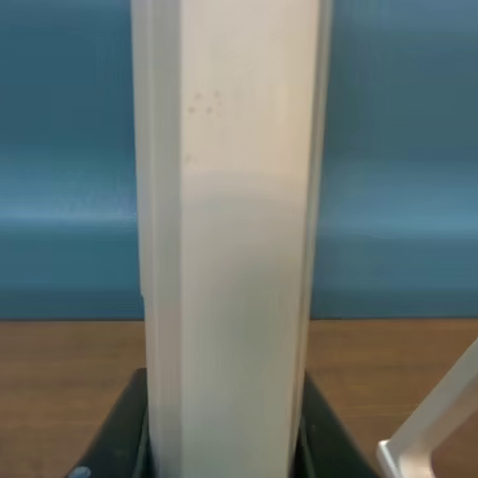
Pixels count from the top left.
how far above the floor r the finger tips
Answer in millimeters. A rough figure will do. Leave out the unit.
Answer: 192
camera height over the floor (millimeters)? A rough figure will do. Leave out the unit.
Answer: 269
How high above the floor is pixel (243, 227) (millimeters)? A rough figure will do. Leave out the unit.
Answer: 241
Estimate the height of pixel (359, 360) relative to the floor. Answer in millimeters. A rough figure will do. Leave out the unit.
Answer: 0
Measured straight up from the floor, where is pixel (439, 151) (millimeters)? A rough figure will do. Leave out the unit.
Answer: 246
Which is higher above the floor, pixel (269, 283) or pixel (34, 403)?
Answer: pixel (269, 283)
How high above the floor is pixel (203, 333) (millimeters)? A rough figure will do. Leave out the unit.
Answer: 226
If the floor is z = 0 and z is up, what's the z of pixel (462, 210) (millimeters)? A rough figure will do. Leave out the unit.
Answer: 236
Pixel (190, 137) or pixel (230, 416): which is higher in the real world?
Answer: pixel (190, 137)
